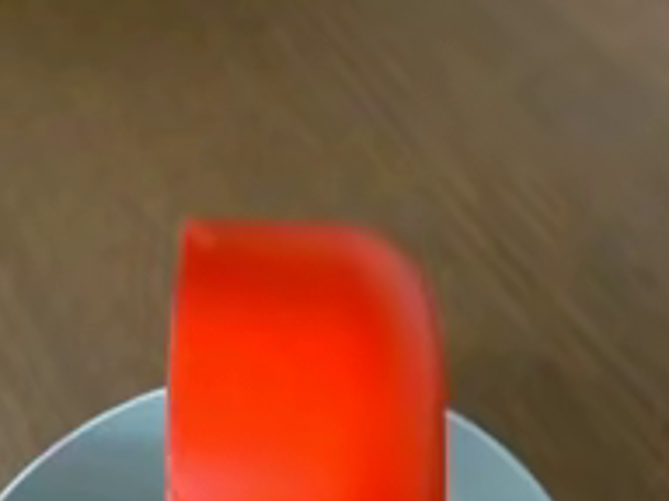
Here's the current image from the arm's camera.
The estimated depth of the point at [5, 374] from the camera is 365 millimeters.
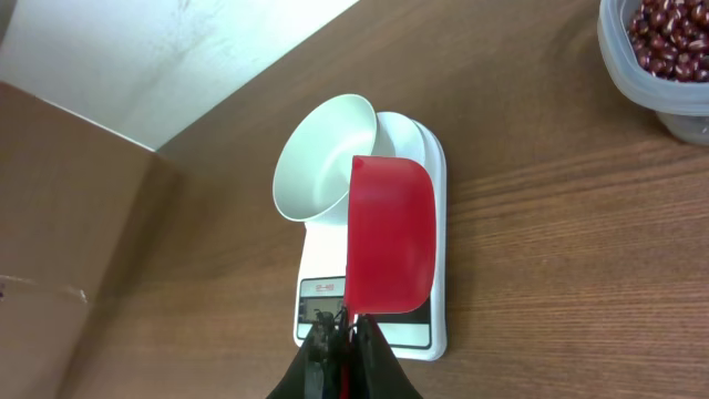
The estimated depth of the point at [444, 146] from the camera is 334 millimeters.
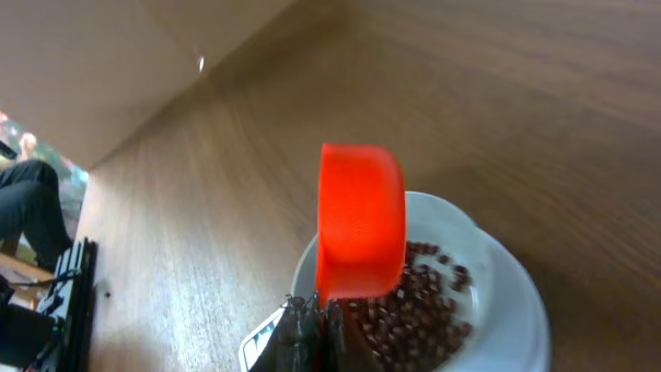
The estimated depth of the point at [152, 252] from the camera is 506 millimeters.
